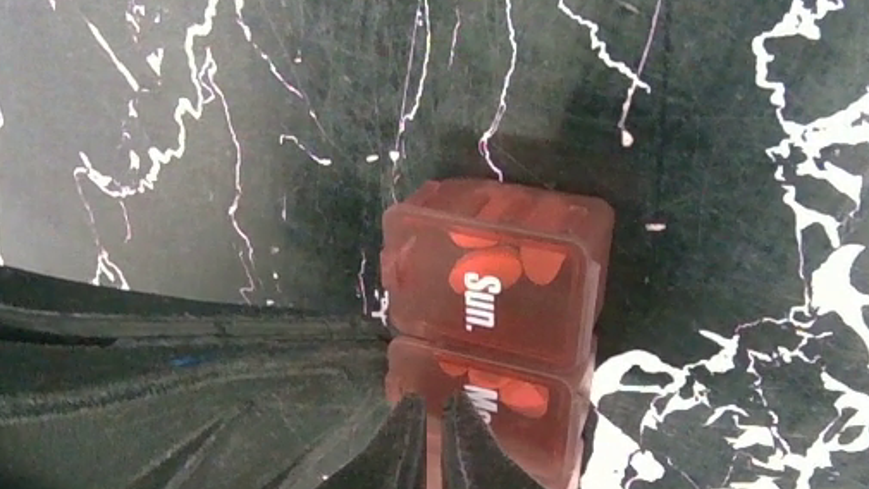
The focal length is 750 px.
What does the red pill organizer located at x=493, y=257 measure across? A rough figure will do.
Approx. 4 cm.
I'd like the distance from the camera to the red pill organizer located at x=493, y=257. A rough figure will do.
Approx. 13 cm.
